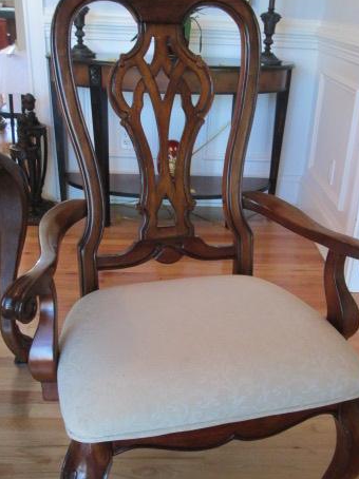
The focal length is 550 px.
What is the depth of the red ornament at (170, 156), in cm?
250.2
